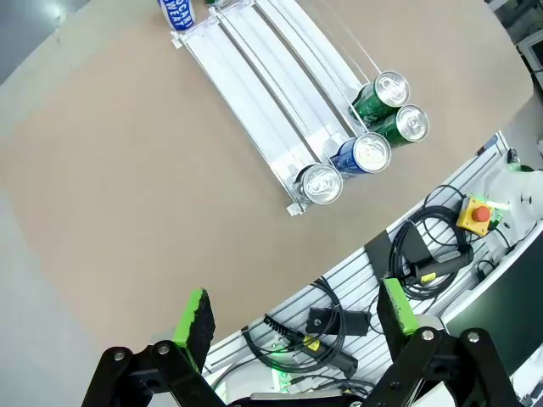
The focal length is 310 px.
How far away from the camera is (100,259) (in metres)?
0.505

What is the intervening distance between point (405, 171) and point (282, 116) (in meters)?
0.242

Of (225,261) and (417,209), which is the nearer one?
(225,261)

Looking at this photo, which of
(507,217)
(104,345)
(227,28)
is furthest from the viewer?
(507,217)

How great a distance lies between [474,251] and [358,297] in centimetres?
34.2

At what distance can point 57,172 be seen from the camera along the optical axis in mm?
490

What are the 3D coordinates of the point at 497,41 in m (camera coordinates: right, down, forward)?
(0.546, -0.401, 0.514)

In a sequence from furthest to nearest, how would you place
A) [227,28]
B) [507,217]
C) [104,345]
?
1. [507,217]
2. [104,345]
3. [227,28]

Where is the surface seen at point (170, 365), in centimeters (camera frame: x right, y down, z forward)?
(-3.3, 5.1, 8.8)

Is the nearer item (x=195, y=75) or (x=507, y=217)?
(x=195, y=75)

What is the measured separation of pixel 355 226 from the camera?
52.2 centimetres

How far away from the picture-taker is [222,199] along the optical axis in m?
0.508

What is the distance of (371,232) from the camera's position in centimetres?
52.5

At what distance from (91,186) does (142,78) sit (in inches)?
8.57

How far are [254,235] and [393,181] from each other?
262 mm

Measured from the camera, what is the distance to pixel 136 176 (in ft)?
1.634

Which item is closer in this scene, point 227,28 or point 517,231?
point 227,28

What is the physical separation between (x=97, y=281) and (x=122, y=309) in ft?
0.240

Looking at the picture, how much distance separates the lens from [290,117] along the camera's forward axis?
49.7 cm

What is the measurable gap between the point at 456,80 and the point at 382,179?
0.280 meters

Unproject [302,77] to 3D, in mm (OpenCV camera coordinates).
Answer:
(54, -223, 494)

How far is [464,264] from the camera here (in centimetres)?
64.1

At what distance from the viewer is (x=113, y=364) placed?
84mm
